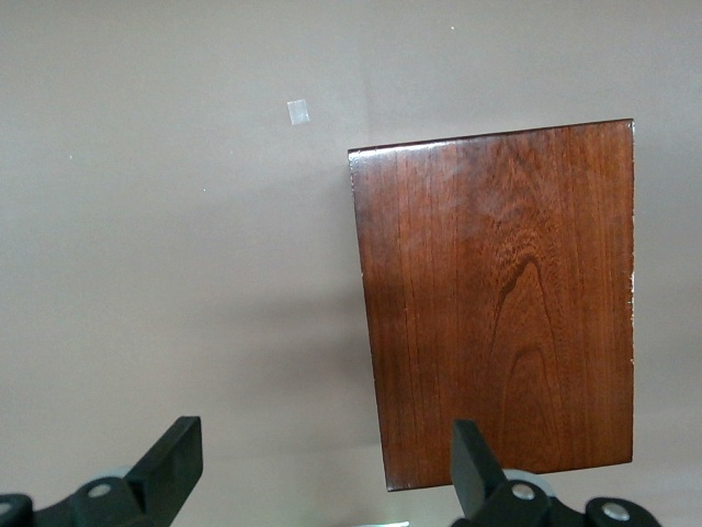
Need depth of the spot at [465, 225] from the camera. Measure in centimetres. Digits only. 38.5
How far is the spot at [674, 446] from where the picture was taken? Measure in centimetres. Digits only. 66.1
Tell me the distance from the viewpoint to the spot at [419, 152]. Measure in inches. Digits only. 14.7
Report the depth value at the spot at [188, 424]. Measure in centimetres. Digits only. 14.3
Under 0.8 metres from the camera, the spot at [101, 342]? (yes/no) yes
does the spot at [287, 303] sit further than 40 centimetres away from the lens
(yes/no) yes
